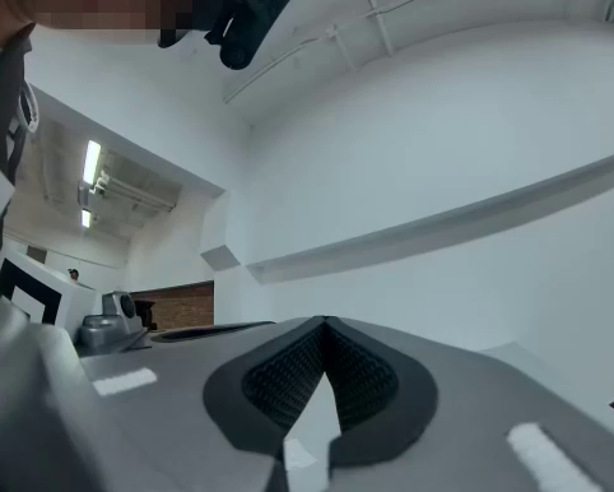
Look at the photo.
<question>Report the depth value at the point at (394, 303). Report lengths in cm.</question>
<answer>101.7 cm.</answer>
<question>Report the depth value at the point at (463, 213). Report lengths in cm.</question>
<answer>84.3 cm.</answer>
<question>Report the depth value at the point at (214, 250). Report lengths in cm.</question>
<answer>153.7 cm.</answer>
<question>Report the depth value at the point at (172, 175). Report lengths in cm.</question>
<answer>136.8 cm.</answer>
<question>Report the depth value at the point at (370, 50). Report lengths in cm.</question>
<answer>114.8 cm.</answer>
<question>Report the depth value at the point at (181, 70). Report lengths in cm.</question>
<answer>124.4 cm.</answer>
